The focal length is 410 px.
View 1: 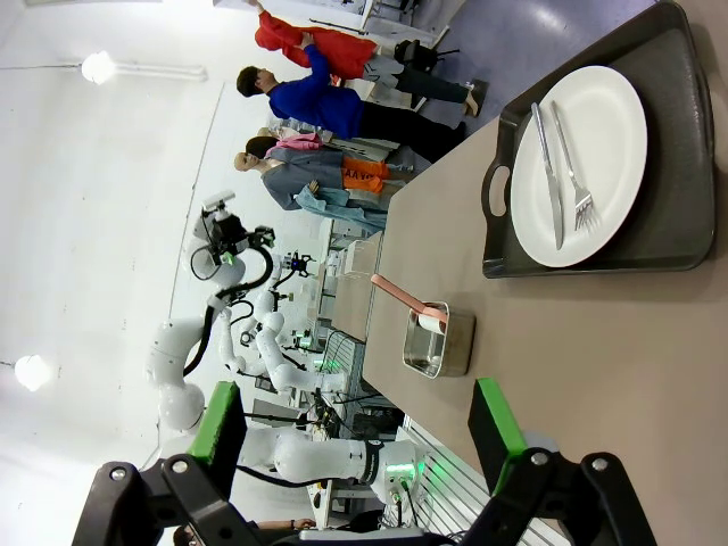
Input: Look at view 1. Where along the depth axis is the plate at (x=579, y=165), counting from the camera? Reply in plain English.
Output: From the lens, the plate at (x=579, y=165) is about 0.443 m away.
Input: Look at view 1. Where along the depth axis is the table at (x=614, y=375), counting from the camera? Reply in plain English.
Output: The table at (x=614, y=375) is at a depth of 0.355 m.
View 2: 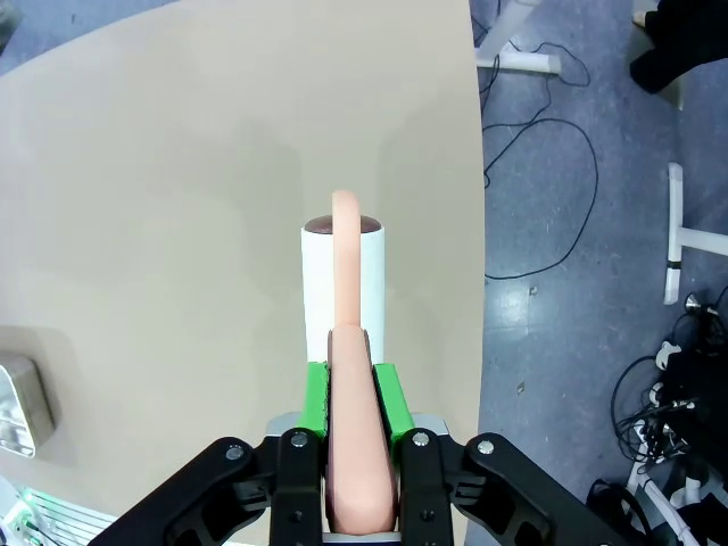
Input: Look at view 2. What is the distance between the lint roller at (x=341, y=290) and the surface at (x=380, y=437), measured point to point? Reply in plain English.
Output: The actual distance between the lint roller at (x=341, y=290) and the surface at (x=380, y=437) is close to 0.078 m.
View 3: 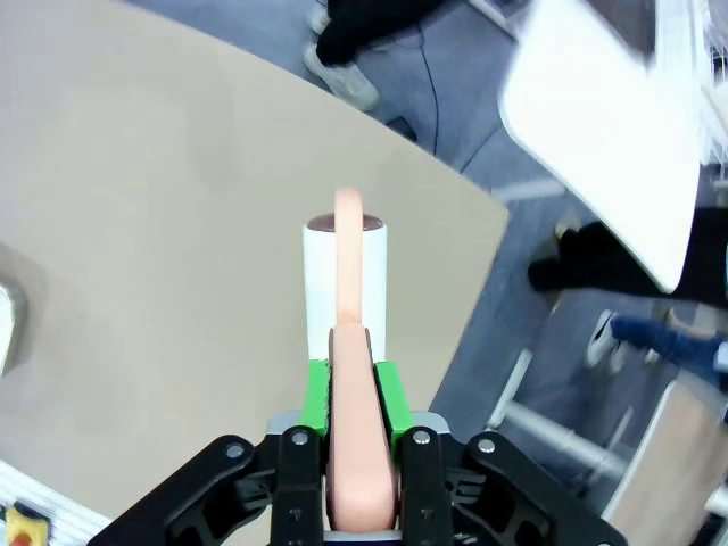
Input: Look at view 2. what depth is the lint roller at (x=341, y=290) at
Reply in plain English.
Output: The camera's distance to the lint roller at (x=341, y=290) comes out to 0.183 m.
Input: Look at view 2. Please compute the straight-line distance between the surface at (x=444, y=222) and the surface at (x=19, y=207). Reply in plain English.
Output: The Euclidean distance from the surface at (x=444, y=222) to the surface at (x=19, y=207) measures 0.470 m.
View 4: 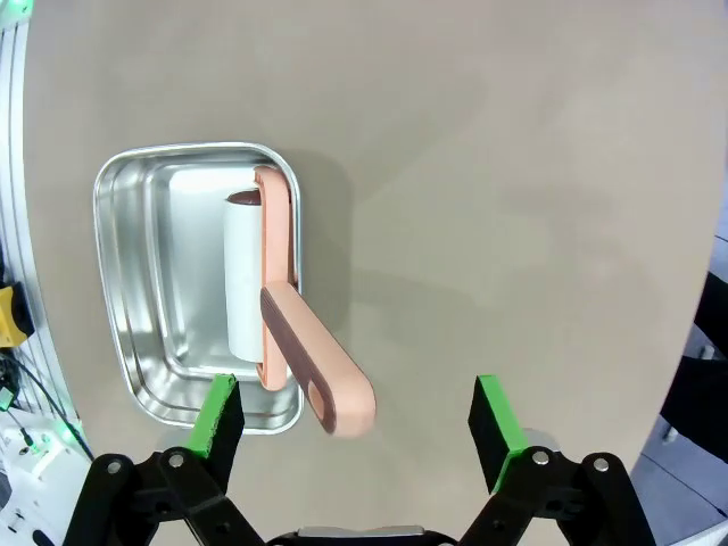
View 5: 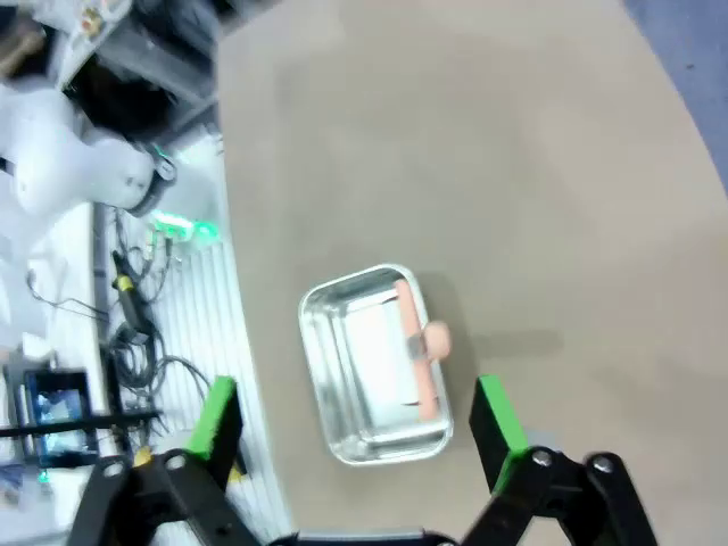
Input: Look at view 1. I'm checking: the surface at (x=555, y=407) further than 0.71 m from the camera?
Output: nope
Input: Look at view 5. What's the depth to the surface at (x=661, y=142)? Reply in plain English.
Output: The estimated depth of the surface at (x=661, y=142) from the camera is 0.338 m.
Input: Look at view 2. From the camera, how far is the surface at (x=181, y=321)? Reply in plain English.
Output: The distance from the camera to the surface at (x=181, y=321) is 0.368 m.
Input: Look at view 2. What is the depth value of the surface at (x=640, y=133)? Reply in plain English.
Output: The estimated depth of the surface at (x=640, y=133) from the camera is 1.196 m.
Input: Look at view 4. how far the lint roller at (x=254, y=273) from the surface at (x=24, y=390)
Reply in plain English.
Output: Measured point to point, the lint roller at (x=254, y=273) and the surface at (x=24, y=390) are 0.596 m apart.
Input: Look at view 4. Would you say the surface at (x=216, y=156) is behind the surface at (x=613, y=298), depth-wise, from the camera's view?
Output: nope
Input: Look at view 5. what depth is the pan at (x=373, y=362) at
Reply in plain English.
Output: The pan at (x=373, y=362) sits 0.442 m from the camera.
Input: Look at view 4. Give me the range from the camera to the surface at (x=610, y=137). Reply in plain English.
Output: The image puts the surface at (x=610, y=137) at a depth of 0.247 m.
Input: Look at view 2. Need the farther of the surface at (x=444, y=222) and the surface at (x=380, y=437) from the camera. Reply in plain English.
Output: Between the surface at (x=444, y=222) and the surface at (x=380, y=437), the one lying at greater depth is the surface at (x=444, y=222).
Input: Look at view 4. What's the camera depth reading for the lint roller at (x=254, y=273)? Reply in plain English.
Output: The lint roller at (x=254, y=273) sits 0.226 m from the camera.
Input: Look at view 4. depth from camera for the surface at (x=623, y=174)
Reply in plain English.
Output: In camera coordinates, the surface at (x=623, y=174) has a depth of 0.256 m.
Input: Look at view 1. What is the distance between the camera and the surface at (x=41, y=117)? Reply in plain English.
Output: The range from the camera to the surface at (x=41, y=117) is 3.841 m.
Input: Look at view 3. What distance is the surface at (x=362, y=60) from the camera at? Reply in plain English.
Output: Looking through the camera, the surface at (x=362, y=60) is about 1.339 m away.
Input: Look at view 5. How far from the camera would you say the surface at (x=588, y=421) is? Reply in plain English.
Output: The range from the camera to the surface at (x=588, y=421) is 0.344 m.
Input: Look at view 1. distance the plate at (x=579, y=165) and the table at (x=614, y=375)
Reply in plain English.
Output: The real-world distance between the plate at (x=579, y=165) and the table at (x=614, y=375) is approximately 0.251 m.
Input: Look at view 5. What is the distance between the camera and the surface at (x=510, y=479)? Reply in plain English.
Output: The camera depth at the surface at (x=510, y=479) is 0.090 m.
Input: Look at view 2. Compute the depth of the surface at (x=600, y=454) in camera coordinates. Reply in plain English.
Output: Looking through the camera, the surface at (x=600, y=454) is about 1.438 m away.
